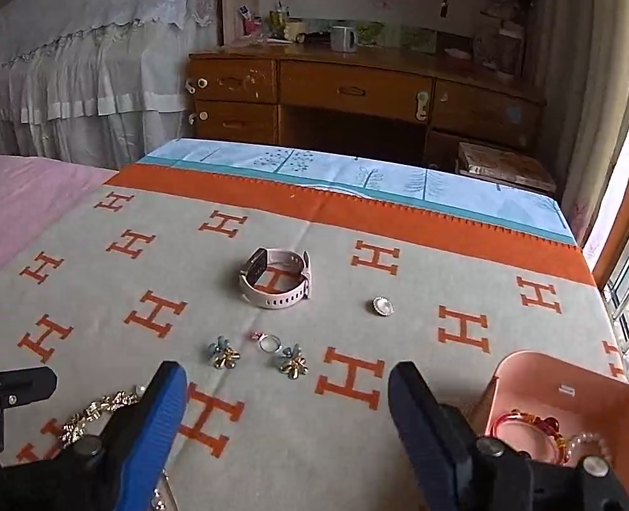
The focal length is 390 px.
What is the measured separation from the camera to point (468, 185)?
544 millimetres

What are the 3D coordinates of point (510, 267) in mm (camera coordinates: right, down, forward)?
(211, 12, 384)

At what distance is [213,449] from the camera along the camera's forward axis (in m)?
0.221

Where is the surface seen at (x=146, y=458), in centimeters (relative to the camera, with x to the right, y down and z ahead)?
(-3.8, 4.7, 7.6)

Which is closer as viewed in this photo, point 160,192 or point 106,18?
point 160,192

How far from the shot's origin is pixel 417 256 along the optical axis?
394 millimetres

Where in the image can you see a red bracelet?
(523, 423)

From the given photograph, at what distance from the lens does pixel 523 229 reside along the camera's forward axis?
1.480 ft

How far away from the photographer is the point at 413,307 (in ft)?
1.094

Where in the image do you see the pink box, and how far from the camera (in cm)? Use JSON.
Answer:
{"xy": [606, 401], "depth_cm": 21.2}

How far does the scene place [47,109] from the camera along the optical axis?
140.1 cm

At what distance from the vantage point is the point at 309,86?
1.167 m

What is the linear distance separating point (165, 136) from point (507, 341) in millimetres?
1407

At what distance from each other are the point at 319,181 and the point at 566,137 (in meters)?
0.775

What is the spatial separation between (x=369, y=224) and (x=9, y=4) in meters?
2.539

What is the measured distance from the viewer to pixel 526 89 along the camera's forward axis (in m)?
1.015

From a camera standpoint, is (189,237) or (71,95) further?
(71,95)

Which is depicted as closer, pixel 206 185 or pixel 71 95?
pixel 206 185

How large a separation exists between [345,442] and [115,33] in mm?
1607
